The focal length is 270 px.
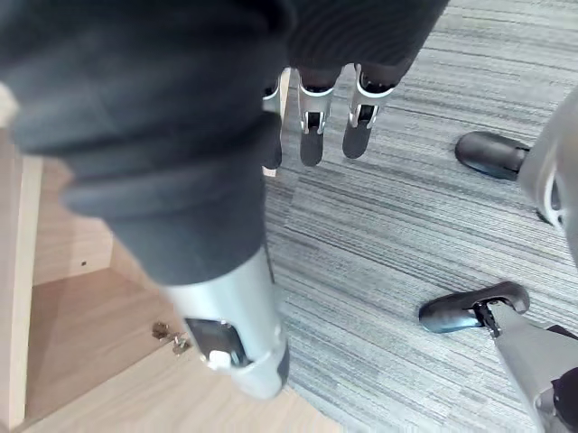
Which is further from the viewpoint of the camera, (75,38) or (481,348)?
(481,348)

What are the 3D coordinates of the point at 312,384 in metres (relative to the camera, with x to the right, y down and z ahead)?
(0.079, 0.398, 0.688)

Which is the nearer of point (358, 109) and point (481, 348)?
point (358, 109)

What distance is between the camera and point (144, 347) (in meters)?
0.57

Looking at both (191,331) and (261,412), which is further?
(261,412)

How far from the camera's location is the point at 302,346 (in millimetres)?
689

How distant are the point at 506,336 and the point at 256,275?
0.48m

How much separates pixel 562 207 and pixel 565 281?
0.46 m

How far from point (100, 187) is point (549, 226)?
0.67 meters

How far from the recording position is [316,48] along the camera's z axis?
64 millimetres

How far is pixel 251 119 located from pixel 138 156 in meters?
0.02

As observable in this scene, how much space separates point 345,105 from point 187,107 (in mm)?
623

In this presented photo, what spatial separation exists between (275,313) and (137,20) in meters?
0.07

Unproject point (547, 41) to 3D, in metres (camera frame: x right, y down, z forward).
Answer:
(0.458, -0.318, 0.454)

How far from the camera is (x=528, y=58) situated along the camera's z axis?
18.39 inches

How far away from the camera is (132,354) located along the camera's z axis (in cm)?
54.3

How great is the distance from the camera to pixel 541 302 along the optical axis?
1.627 feet

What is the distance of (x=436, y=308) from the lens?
1.785 feet

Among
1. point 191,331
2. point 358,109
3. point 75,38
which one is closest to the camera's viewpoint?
point 75,38

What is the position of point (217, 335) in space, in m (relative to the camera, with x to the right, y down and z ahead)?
(-0.016, 0.026, 0.067)

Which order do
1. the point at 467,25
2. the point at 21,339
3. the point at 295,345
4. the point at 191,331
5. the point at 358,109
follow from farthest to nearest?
the point at 295,345 → the point at 467,25 → the point at 21,339 → the point at 358,109 → the point at 191,331

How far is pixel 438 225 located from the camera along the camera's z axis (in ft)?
1.80

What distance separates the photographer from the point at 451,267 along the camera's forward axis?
54.6 cm
